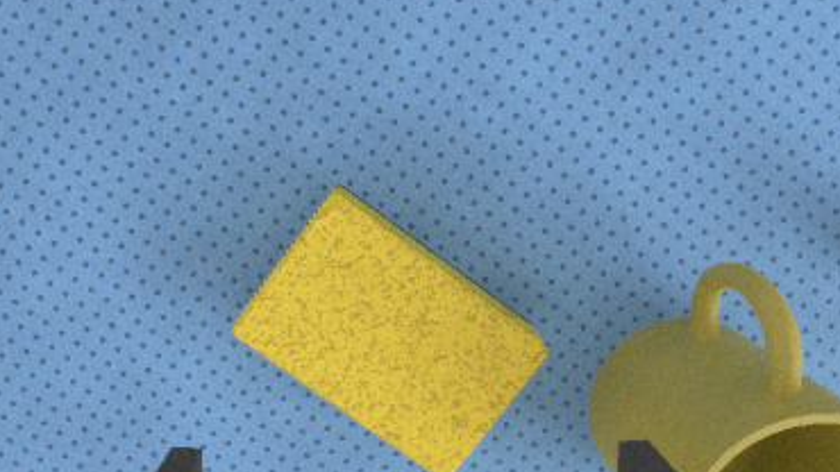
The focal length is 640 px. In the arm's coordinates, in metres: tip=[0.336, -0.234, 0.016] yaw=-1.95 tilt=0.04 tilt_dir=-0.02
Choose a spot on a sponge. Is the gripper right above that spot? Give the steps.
Sponge: at (391, 334)
Going straight down, the gripper lands at: (399, 337)
Offset right in the image ~ -0.003 m
Offset up in the image ~ 0.001 m
Image right, in the arm's axes = (cos(yaw), sin(yaw)) = (cos(-1.95), sin(-1.95)) = (-0.370, -0.929)
Image up, in the arm's axes = (-sin(yaw), cos(yaw)) = (0.929, -0.370)
Move = offset right * image right + offset up * image up = -0.003 * (-0.370, -0.929) + 0.001 * (0.929, -0.370) = (0.002, 0.002) m
Goal = tip + move = (0.336, -0.234) + (0.002, 0.002) = (0.338, -0.232) m
Length of the move = sqrt(0.002**2 + 0.002**2) = 0.003 m
Lined up (within 0.02 m)? 0.003 < 0.02, so yes
